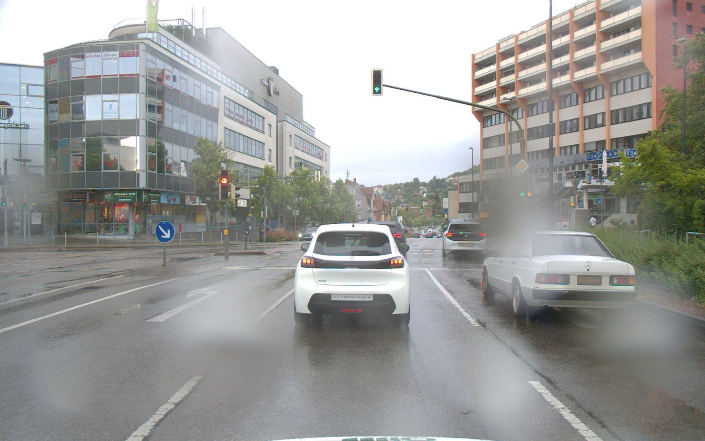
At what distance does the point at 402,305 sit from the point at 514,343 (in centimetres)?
176

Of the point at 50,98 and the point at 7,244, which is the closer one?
the point at 7,244

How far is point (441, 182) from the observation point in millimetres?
8024

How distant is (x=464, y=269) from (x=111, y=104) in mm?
39852

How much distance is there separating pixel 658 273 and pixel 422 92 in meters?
13.6

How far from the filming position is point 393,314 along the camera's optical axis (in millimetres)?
7977

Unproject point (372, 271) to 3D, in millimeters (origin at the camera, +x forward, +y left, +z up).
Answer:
(7940, -197, -701)

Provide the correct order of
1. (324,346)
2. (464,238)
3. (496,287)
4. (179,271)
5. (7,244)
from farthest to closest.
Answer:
(7,244) → (464,238) → (179,271) → (496,287) → (324,346)

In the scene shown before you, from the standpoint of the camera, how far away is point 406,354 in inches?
313

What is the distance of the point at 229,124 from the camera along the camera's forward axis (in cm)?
7146

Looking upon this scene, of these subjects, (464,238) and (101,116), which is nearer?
(464,238)

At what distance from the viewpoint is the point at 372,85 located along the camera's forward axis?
76.1 feet

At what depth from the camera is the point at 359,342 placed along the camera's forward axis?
308 inches

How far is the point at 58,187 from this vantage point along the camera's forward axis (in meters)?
52.6

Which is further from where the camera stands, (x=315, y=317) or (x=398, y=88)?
(x=398, y=88)

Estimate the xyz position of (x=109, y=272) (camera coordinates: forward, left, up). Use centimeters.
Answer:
(1614, 677, -143)

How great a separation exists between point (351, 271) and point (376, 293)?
0.43 metres

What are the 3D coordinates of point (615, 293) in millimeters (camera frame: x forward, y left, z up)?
(8420, -3658, -1038)

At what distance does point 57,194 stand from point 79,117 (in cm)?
793

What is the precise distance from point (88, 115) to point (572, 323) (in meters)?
51.9

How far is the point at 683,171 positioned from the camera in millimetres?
24731

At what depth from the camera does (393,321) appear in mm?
7790

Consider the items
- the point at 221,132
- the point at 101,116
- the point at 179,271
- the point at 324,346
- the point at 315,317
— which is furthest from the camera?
the point at 221,132
